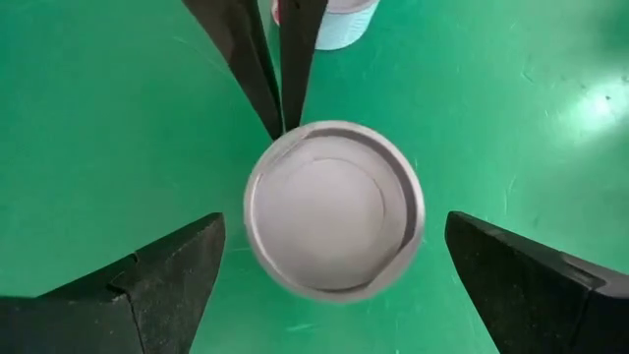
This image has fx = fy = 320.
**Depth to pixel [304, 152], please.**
113mm

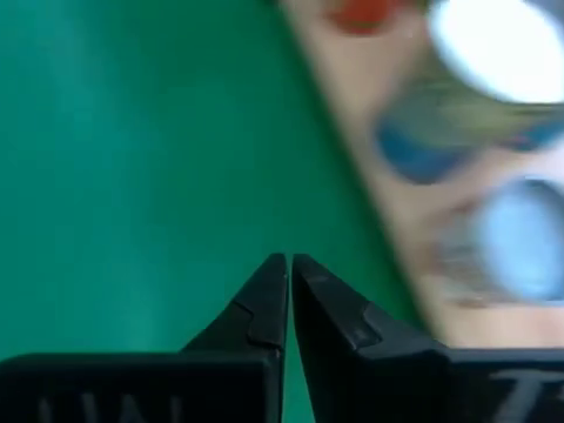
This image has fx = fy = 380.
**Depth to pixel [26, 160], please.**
258mm

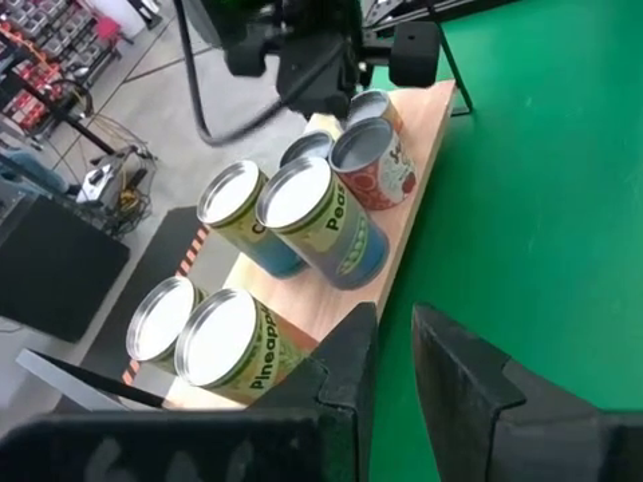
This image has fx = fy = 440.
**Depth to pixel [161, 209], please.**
2773mm

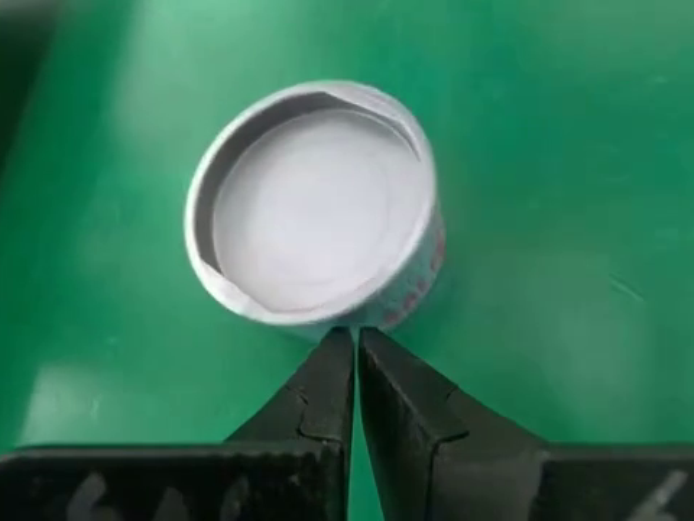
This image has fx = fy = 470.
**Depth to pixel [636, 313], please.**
111mm

